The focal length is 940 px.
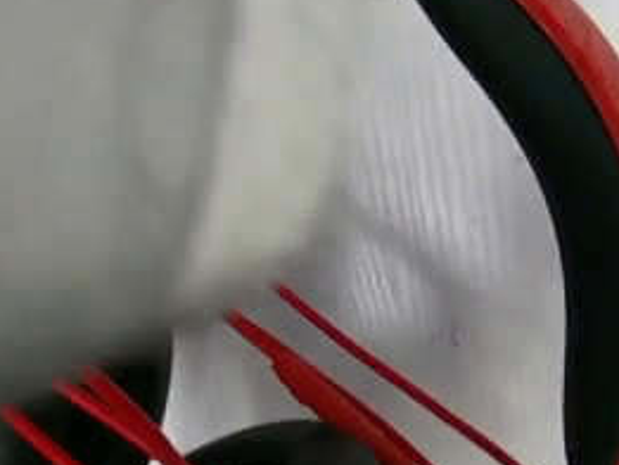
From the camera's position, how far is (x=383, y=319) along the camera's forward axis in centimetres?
28.3

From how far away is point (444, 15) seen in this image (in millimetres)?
150

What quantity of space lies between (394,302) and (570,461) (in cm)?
12.3

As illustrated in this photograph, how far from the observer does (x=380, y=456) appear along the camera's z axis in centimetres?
20.5

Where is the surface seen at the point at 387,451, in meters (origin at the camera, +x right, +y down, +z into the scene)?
(0.017, 0.049, 0.205)

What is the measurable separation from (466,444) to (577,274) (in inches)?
5.49

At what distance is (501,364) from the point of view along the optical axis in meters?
0.27

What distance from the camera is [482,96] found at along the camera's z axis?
0.27 m

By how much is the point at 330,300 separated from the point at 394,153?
0.05 meters

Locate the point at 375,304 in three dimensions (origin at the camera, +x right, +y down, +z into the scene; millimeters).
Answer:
(20, 22, 283)

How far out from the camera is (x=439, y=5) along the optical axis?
149mm

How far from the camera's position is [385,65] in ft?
0.89

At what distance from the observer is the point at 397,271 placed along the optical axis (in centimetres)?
27.9

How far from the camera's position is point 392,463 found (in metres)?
0.20

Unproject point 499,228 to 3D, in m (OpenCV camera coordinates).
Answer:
(0.052, 0.000, 0.269)

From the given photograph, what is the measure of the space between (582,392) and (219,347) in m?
0.16
